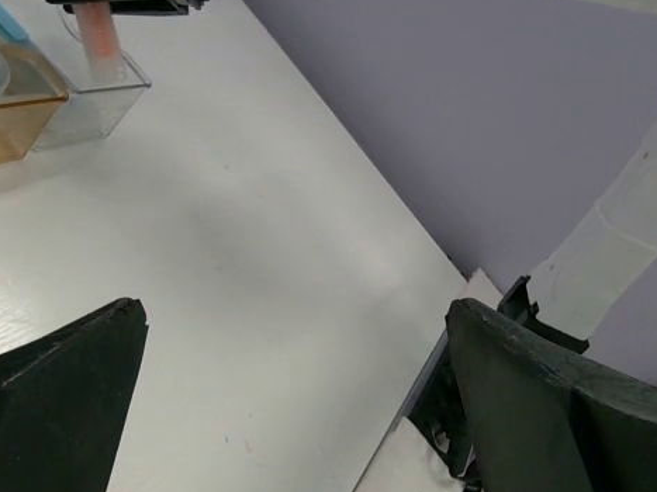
- Euclidean the point at (242, 190)–the stick at (99, 37) (centimeters): 20.0
- depth separation the stick at (99, 37) to the point at (374, 252) (centimeters): 28.4
- distance between the point at (170, 361) and the point at (42, 33) (centimeters): 29.9
- direct distance the point at (386, 56)–the point at (502, 288) (centimeters): 38.6
- depth reading for the point at (502, 288) (centimeters): 83.6
- the point at (42, 33) depth value (centimeters): 44.8
